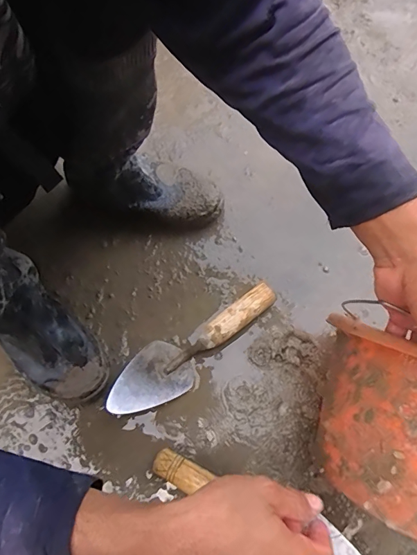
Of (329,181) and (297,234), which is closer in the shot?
(329,181)

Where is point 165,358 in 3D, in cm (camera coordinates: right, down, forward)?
(-5.9, 11.2, 54.5)

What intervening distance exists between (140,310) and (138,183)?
0.628ft

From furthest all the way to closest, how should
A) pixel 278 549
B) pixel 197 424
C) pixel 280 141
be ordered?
1. pixel 197 424
2. pixel 280 141
3. pixel 278 549

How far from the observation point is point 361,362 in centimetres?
38.1

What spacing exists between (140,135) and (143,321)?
26.0cm

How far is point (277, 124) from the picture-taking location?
0.316m

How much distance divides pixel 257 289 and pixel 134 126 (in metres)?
0.266

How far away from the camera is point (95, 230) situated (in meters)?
0.636

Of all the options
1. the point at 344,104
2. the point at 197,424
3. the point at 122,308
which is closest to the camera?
the point at 344,104

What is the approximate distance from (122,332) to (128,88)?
332mm

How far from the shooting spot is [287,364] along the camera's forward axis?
21.67 inches

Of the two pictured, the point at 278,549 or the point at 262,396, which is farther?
the point at 262,396

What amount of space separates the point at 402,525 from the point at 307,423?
0.180m

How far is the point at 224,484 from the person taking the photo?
0.273 metres

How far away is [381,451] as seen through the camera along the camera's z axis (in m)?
0.358

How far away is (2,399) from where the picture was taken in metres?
0.555

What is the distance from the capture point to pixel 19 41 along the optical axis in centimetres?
25.1

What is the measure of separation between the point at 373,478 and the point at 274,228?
15.03 inches

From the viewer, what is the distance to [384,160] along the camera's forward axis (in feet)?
0.935

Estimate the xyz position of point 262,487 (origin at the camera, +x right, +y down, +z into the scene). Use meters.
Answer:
(0.039, 0.151, 0.285)

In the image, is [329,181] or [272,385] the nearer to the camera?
[329,181]

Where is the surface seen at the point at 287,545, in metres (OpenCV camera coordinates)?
(0.053, 0.179, 0.266)
